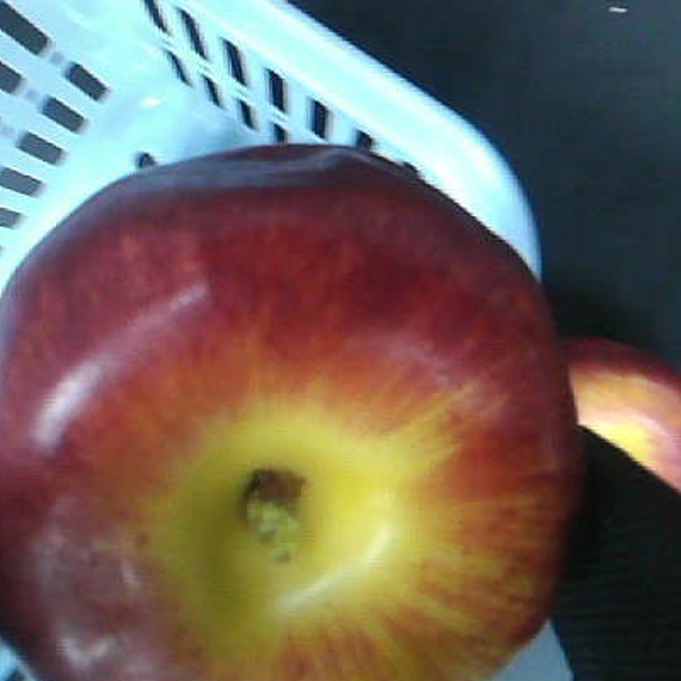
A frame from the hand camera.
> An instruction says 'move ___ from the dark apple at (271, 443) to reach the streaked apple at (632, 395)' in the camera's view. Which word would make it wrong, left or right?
Left.
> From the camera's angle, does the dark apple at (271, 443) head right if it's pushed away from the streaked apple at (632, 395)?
No.
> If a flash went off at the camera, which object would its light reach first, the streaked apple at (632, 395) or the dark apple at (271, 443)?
The dark apple.
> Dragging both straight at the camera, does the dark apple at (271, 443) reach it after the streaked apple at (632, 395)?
No.
